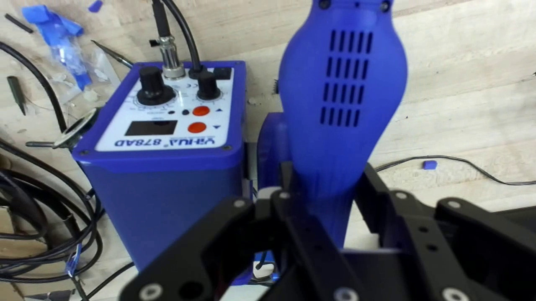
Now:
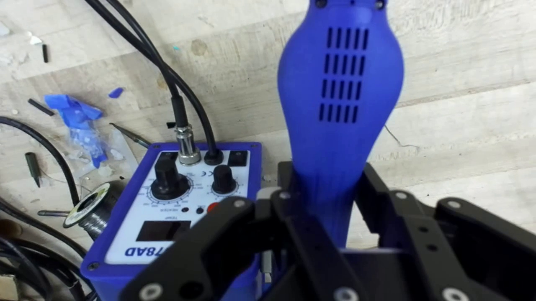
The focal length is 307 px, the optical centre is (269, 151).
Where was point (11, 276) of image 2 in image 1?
[5, 208]
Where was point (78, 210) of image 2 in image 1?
[65, 133]
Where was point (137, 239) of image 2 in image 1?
[126, 134]
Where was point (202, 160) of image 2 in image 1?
[186, 75]
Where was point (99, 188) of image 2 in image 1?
[86, 114]
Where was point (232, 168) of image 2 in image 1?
[216, 80]
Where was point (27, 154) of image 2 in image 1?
[9, 78]
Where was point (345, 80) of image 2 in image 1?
moved
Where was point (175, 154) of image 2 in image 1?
[159, 67]
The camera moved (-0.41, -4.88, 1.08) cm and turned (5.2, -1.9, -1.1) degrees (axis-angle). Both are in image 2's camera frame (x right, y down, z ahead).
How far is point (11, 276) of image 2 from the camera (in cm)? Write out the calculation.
Same point in image 1: (5, 208)
Lens distortion: small
Without the rotation = (5, 208) rotated by (-5.2, 1.9, 1.1) degrees = (16, 230)
Parallax in y = 230 - 276 = -46 px
Pixels from centre = 230 - 151 = 79 px
Depth = (focal length · move down - pixels from centre · move ahead) / parallax = (307 · (-4.88) - 79 · 1.08) / (-46) = (-1498.16 - 85.32) / (-46) = -1583.48 / (-46) = 34.4 cm
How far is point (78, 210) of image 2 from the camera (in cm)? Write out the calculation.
Same point in image 1: (65, 133)
Lens distortion: small
Without the rotation = (65, 133) rotated by (-5.2, 1.9, 1.1) degrees = (80, 157)
Parallax in y = 157 - 210 = -53 px
Pixels from centre = 157 - 151 = 6 px
Depth = (focal length · move down - pixels from centre · move ahead) / parallax = (307 · (-4.88) - 6 · 1.08) / (-53) = (-1498.16 - 6.48) / (-53) = -1504.64 / (-53) = 28.4 cm
